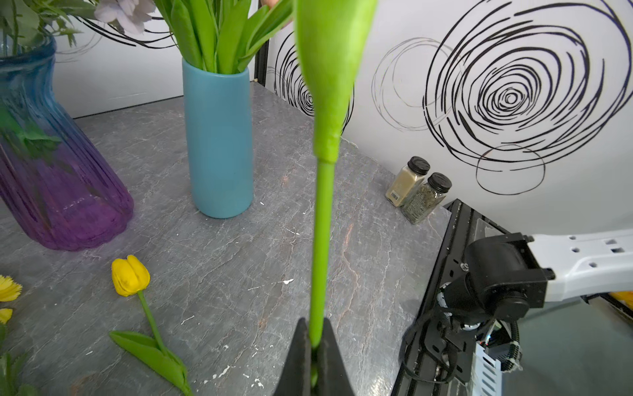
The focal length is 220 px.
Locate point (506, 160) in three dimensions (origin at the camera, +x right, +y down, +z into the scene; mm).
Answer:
(431, -84, 495)

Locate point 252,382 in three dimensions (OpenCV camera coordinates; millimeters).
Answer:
(-71, 195, 253)

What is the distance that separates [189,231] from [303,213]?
0.640 feet

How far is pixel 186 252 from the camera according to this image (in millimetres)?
328

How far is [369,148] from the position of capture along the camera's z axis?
0.677m

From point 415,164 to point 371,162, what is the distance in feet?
0.549

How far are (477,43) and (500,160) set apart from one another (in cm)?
23.8

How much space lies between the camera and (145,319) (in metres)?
0.266

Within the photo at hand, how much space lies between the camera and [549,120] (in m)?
0.429

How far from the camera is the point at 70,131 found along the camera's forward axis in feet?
0.763

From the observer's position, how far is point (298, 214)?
0.427m

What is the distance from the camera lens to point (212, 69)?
23.8 cm

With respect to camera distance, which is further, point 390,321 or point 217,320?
point 390,321

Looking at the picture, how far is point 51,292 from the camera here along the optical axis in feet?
0.852

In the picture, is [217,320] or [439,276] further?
[439,276]

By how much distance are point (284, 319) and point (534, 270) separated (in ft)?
1.011

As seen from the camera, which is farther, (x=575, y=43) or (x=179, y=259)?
(x=575, y=43)

